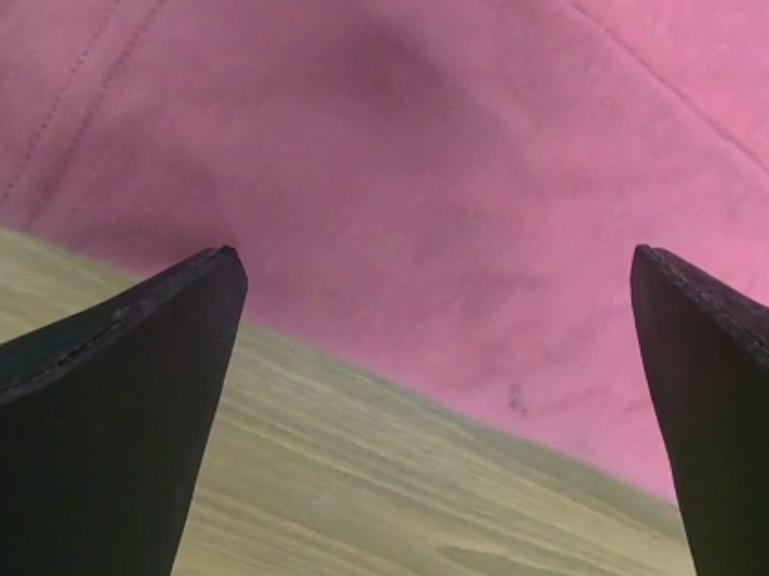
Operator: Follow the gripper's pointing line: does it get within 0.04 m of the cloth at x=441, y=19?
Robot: yep
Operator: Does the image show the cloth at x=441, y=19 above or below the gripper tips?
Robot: above
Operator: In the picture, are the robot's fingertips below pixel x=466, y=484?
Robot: nope
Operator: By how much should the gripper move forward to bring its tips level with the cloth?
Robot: 0.053 m
